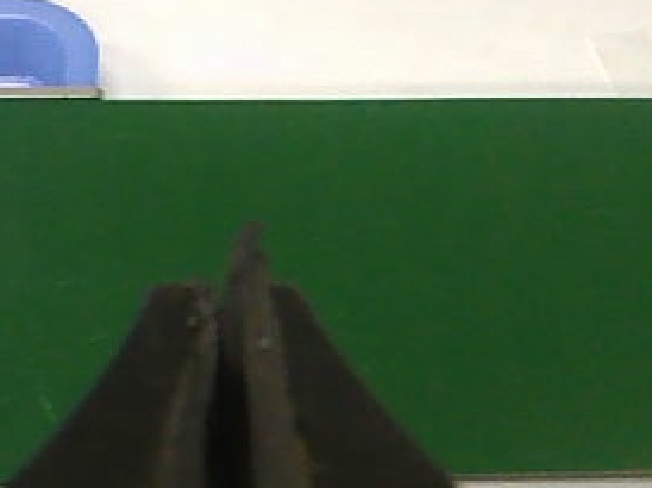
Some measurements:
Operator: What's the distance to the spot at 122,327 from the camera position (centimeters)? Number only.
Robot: 36.9
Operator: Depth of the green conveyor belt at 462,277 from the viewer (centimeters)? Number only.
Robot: 39.5
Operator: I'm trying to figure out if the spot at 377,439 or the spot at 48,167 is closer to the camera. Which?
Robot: spot at 377,439
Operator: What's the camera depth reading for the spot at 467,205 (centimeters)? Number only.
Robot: 41.2
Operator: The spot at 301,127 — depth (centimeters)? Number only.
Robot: 42.4
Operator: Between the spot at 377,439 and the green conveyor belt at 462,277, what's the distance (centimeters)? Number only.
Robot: 31.0
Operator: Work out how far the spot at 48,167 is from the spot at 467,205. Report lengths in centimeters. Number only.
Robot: 14.6
